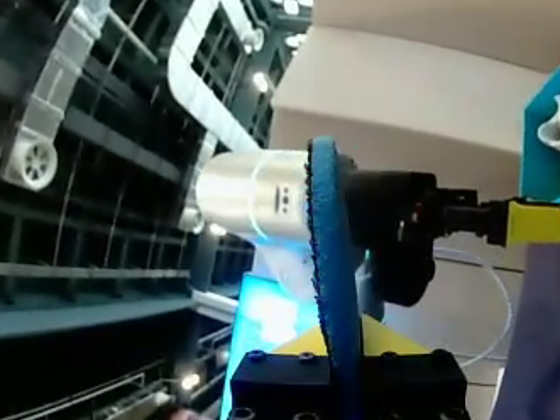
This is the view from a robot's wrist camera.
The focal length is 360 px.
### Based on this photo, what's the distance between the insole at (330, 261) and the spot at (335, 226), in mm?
That's roughly 10 millimetres.

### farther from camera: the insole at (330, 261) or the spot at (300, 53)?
The spot at (300, 53) is further away.

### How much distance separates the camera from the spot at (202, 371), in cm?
Estimated at 736.0 centimetres.

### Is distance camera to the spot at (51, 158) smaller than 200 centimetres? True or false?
False

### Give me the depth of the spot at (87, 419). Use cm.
Roughly 516.4 centimetres from the viewpoint.

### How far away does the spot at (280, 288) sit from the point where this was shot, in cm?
Looks like 181.0 centimetres.

